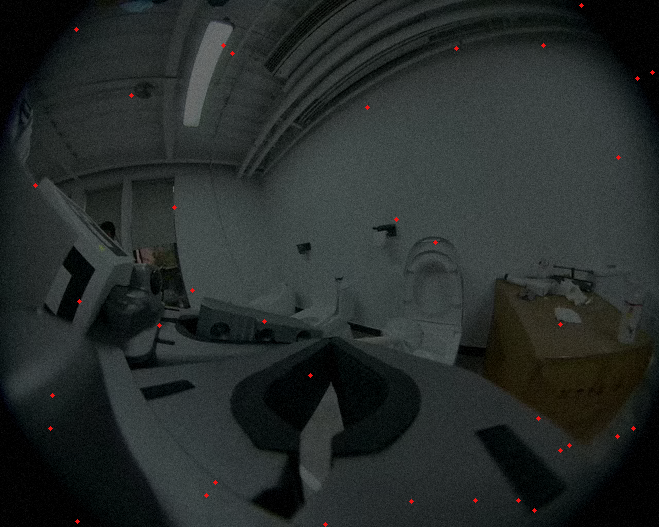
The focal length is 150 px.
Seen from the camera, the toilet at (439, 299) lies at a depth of 84 centimetres.
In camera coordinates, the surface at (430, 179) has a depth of 96 centimetres.
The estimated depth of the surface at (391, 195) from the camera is 120 centimetres.
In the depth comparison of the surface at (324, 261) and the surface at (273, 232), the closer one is the surface at (324, 261).
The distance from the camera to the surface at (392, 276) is 134 centimetres.
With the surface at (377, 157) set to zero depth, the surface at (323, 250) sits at 68 centimetres.
